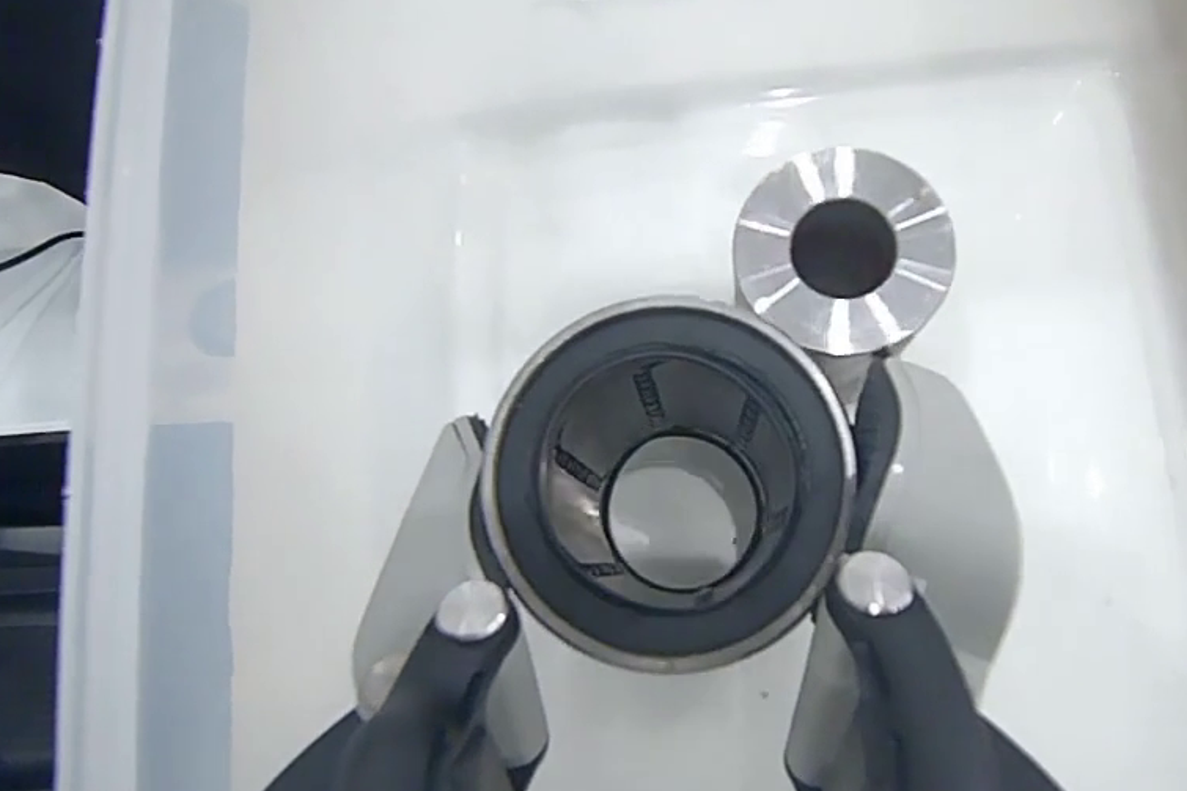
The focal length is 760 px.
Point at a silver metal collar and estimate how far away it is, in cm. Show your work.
Pixel: (774, 250)
Endpoints: (758, 185), (933, 316)
Size in the image = √((933 − 758)² + (316 − 185)²) = 219 px
Physical size ≈ 3.8 cm
Depth = focal length × physical size / size in the image = 760 × 3.8 / 219 = 13.2 cm
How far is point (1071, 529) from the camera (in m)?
0.165
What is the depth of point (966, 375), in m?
0.173
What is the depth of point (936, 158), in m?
0.182
